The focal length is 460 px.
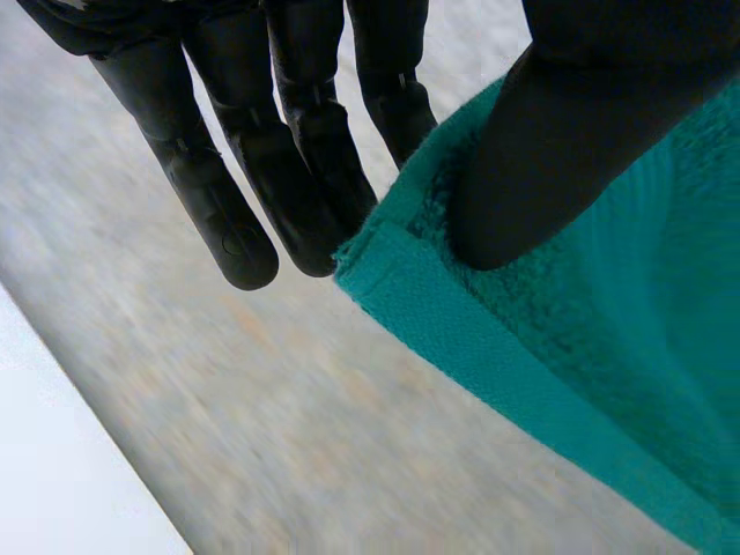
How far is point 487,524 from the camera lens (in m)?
0.50

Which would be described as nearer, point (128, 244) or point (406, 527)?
point (406, 527)

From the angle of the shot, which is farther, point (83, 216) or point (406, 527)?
point (83, 216)

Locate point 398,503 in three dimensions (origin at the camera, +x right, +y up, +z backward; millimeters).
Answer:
(32, -260, -528)

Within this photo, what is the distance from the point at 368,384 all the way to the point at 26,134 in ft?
2.21

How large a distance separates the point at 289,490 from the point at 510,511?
0.27 meters

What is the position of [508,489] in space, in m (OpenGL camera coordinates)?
(0.149, -0.227, -0.491)

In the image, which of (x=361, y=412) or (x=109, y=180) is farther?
(x=109, y=180)

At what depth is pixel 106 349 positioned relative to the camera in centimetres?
66.1

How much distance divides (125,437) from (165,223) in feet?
1.03

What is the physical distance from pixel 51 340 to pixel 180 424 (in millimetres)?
257

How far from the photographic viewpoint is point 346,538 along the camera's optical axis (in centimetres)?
54.4

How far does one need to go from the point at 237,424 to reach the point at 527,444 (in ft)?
1.19

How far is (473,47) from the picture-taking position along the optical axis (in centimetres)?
57.6

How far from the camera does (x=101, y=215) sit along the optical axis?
2.220 ft

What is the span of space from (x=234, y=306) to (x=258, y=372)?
9.5 cm

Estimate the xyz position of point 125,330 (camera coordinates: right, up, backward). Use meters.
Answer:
(-0.357, -0.071, -0.655)

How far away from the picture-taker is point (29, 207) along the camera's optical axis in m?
0.71

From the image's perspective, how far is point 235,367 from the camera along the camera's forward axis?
604 mm

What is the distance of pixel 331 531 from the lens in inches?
21.68

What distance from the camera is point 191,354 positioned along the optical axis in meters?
0.62
